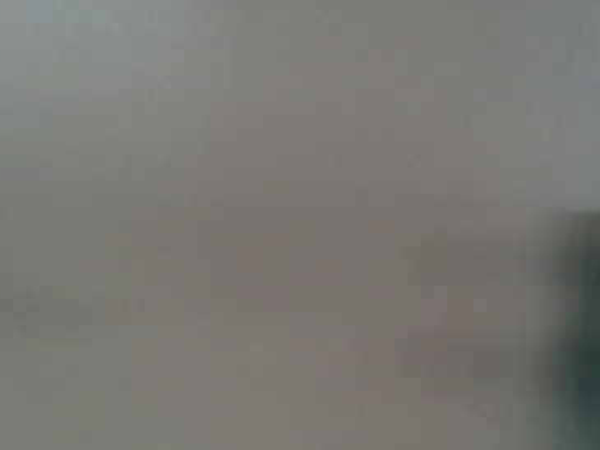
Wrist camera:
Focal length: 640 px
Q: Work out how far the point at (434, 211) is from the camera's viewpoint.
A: 51.9 centimeters
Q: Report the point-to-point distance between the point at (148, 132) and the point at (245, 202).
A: 9.4 centimeters
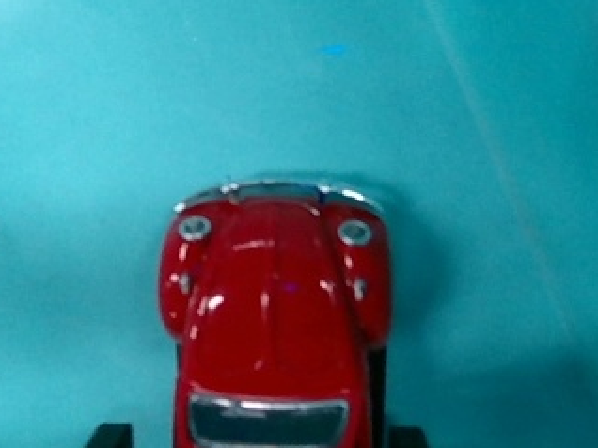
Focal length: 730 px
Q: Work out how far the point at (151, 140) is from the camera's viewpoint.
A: 15.6 centimeters
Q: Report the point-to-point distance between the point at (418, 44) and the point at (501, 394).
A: 8.1 centimeters
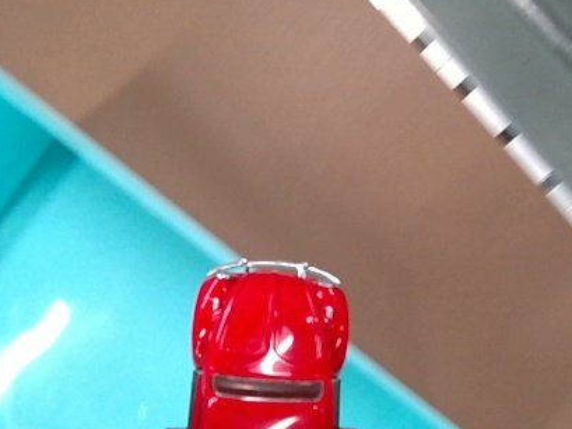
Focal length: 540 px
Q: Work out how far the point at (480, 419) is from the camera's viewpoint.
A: 33.0 centimeters
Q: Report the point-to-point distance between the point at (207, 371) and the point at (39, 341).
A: 24.7 centimeters
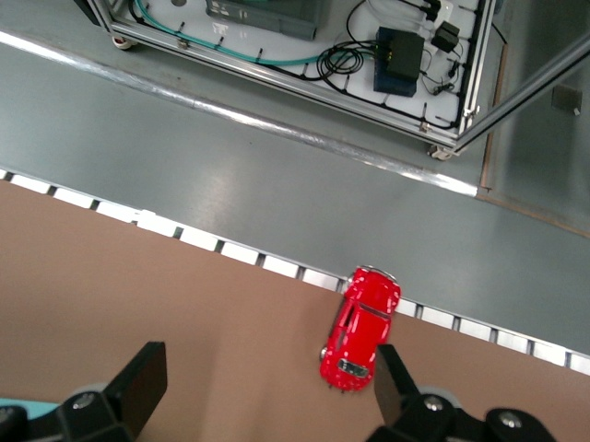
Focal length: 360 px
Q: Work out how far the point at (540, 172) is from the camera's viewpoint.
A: 128.0 centimeters
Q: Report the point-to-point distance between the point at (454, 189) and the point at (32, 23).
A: 149.9 centimeters
